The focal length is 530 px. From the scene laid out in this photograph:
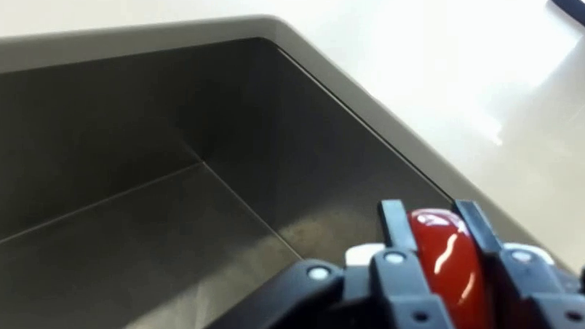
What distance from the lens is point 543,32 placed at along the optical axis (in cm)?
89.0

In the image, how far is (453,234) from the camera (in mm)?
142

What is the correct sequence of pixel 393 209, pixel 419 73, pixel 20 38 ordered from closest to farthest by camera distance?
pixel 393 209
pixel 20 38
pixel 419 73

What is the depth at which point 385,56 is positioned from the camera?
18.19 inches

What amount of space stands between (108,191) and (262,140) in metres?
0.13

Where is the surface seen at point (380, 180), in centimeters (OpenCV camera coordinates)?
(6.8, 1.3, 40.6)

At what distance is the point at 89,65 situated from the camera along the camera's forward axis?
1.063 ft

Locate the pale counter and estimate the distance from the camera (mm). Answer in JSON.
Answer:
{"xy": [447, 38], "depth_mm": 592}

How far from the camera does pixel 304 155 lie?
17.44 inches

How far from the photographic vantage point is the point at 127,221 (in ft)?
1.40

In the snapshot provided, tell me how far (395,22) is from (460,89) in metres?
0.11

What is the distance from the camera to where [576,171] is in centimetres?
47.5

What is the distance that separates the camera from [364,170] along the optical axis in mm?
412

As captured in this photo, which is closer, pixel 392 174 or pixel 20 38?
pixel 20 38

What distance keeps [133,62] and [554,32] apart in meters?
0.84

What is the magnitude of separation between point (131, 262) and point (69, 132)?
108 mm

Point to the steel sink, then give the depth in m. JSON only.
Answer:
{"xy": [62, 127], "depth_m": 0.341}

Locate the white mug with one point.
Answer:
[364,255]

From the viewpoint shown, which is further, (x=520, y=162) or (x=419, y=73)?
(x=419, y=73)

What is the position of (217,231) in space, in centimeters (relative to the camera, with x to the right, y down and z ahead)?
(-6.3, 5.8, 46.0)
